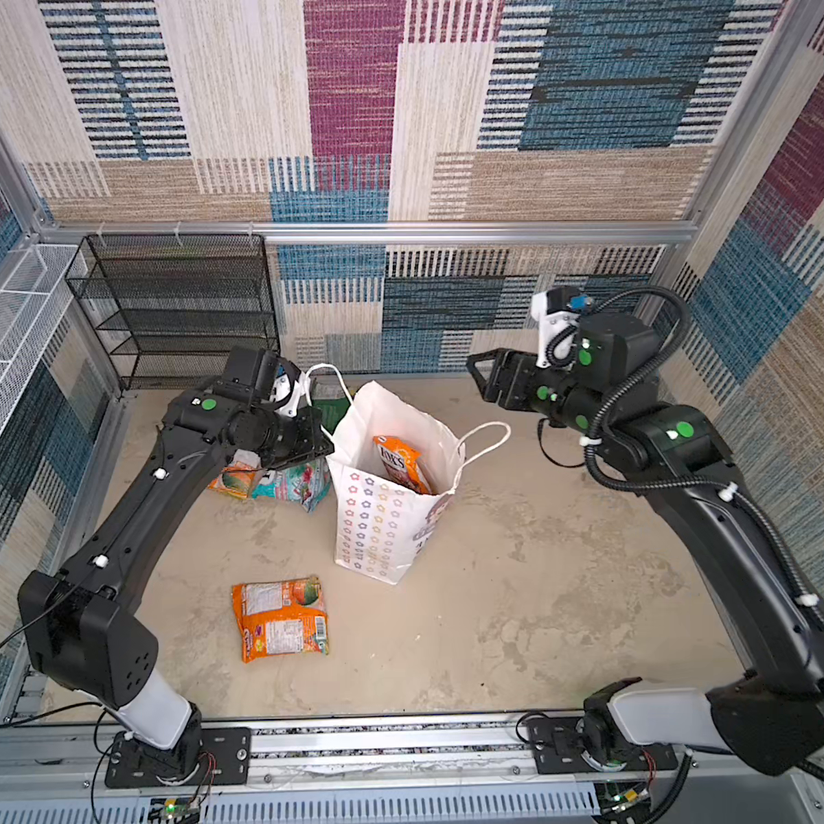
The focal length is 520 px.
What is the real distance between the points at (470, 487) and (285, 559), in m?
0.394
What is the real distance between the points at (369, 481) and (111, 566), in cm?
38.5
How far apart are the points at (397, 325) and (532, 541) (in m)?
0.543
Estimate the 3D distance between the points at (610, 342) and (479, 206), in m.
0.583
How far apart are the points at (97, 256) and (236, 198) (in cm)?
28.4
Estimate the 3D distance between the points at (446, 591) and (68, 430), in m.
0.810
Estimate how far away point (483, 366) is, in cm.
128.5
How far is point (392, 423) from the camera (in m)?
0.906
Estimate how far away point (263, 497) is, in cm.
102.2
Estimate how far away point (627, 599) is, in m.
0.903
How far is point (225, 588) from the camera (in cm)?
91.3
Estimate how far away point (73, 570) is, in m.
0.443
